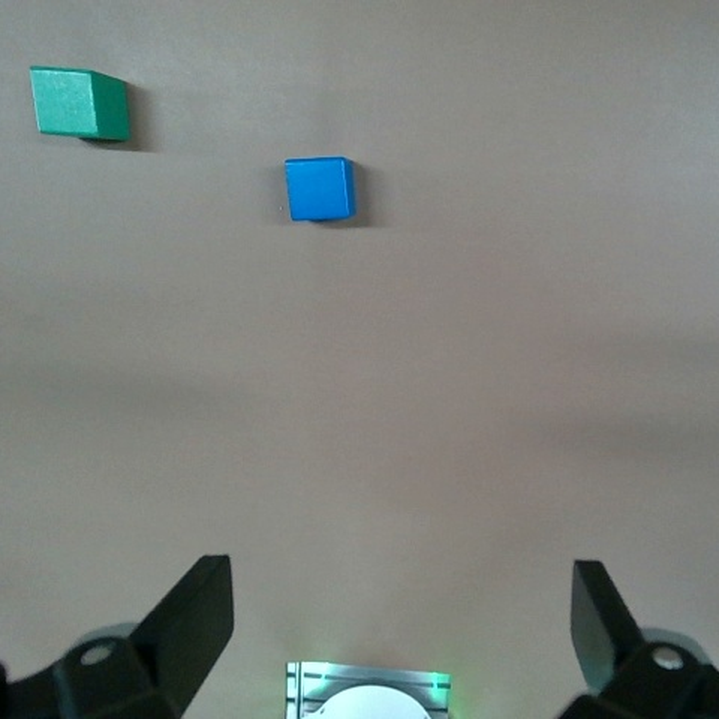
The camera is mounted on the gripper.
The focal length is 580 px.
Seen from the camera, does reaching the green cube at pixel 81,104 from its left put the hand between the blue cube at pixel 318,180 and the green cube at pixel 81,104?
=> no
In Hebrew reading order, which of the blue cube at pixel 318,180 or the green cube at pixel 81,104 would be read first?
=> the blue cube
